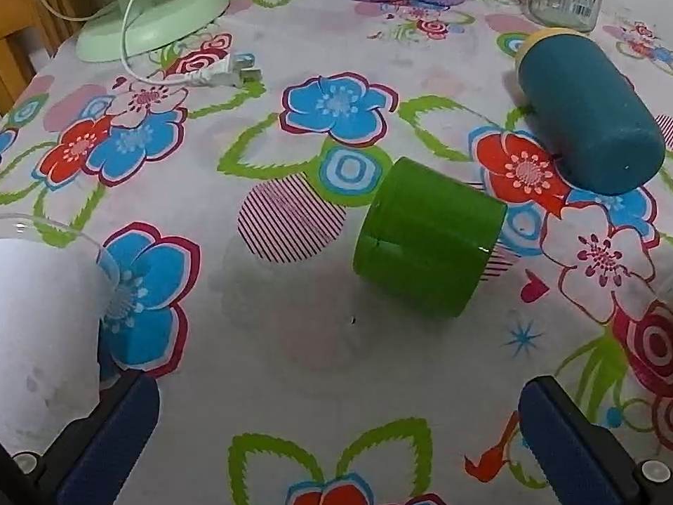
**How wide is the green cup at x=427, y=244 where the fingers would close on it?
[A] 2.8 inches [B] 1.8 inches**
B

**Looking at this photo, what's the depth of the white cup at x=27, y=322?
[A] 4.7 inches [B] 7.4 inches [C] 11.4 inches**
A

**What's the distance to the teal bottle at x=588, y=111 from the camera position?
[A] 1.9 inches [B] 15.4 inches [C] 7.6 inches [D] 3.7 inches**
C

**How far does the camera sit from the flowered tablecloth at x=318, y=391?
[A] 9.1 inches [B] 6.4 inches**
B

